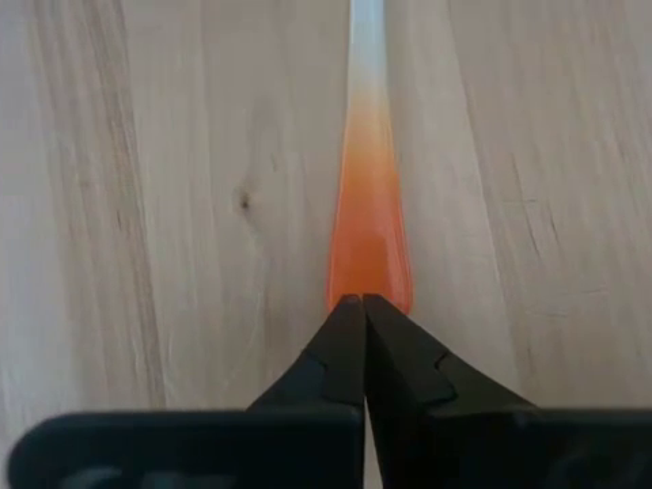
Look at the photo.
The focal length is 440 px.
depth of pixel (162, 26): 12.8 centimetres.
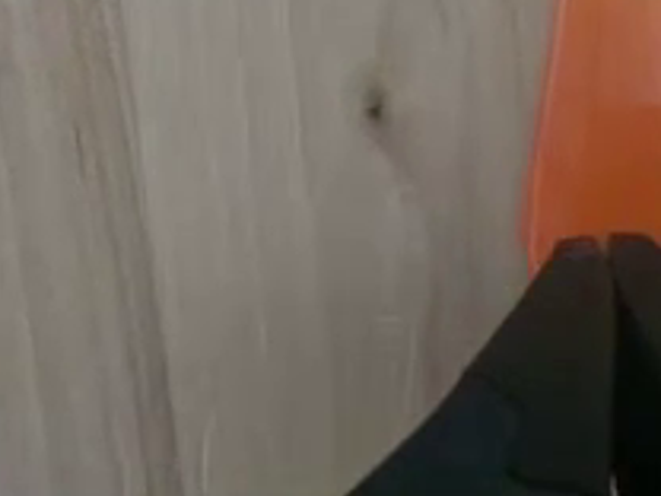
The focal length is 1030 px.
depth of pixel (204, 303): 10.8 centimetres.
